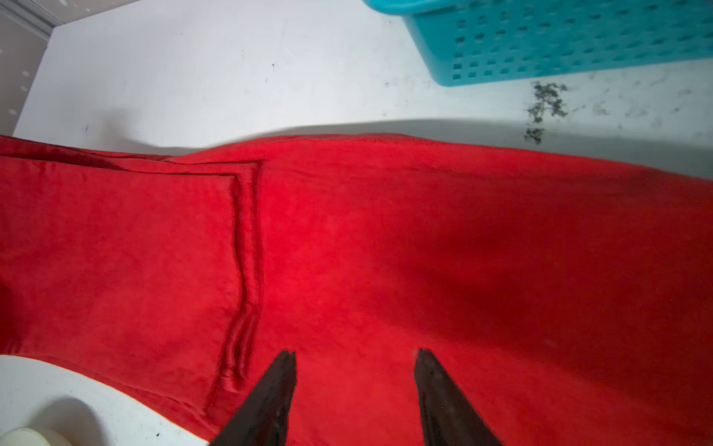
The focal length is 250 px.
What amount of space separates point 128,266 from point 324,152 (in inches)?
8.91

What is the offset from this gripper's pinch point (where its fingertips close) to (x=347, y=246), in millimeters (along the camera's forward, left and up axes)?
(88, 4, 32)

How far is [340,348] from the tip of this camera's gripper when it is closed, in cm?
8.6

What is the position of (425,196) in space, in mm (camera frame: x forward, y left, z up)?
(172, -49, 14)

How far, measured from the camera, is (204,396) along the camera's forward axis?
19.2cm

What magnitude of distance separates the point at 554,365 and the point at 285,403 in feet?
0.478

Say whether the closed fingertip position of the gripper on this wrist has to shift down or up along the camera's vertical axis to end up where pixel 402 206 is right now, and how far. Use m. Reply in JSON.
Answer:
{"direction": "up", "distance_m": 0.059}

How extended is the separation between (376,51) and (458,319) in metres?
0.229

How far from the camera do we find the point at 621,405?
12.8cm

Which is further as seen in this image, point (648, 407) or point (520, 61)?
point (520, 61)

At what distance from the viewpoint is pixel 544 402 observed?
5.38 inches

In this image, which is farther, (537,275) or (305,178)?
(305,178)

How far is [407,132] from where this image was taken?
0.698 feet

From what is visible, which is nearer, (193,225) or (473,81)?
(473,81)

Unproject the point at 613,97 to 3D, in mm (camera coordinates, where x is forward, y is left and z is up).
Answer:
(171, -177, 78)

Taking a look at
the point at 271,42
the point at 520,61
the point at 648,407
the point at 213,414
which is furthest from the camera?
the point at 271,42

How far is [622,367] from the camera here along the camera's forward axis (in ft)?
0.429

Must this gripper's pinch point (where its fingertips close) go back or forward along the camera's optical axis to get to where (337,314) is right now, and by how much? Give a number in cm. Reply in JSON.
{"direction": "forward", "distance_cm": 8.4}

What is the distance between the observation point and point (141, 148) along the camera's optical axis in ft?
1.069

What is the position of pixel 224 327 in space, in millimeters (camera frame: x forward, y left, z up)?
(200, 105, -81)

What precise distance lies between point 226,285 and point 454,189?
0.626ft

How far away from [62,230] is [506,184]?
1.420 ft

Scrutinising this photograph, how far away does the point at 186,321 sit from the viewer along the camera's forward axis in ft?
0.706

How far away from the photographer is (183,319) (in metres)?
0.217

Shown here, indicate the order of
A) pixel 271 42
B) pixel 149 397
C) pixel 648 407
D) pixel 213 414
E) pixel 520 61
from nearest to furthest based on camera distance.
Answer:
pixel 648 407, pixel 520 61, pixel 213 414, pixel 149 397, pixel 271 42

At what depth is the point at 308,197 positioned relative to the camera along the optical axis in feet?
0.645

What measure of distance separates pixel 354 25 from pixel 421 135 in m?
0.141
